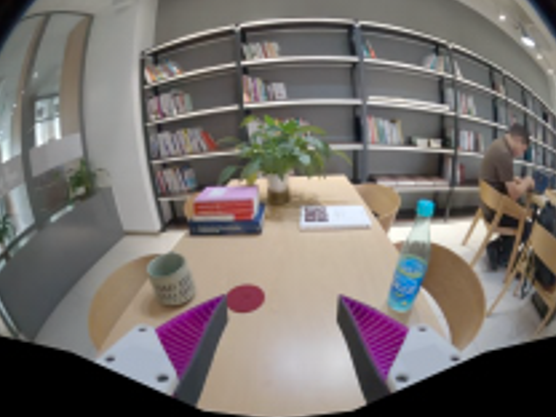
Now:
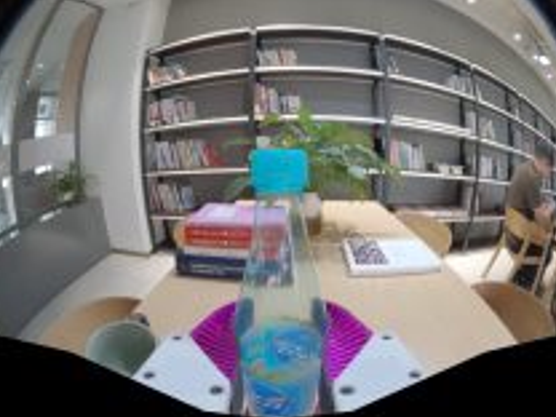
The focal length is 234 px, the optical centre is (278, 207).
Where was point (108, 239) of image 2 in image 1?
[120, 223]
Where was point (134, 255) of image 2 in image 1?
[146, 235]
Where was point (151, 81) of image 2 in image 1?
[148, 79]
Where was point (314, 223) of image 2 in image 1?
[284, 195]
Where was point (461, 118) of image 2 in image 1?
[440, 95]
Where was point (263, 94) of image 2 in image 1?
[250, 84]
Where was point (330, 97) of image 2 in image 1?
[311, 82]
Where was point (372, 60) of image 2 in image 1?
[351, 44]
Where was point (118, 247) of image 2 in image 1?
[130, 229]
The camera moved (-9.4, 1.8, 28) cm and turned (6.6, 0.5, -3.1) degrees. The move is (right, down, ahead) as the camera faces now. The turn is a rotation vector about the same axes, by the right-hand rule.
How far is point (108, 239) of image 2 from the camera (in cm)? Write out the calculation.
Same point in image 1: (120, 223)
Lens distortion: too large to triangulate
Depth by eye ≈ 201.6 cm
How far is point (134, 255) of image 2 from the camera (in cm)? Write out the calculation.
Same point in image 1: (146, 235)
Lens distortion: too large to triangulate
Depth by eye ≈ 206.5 cm
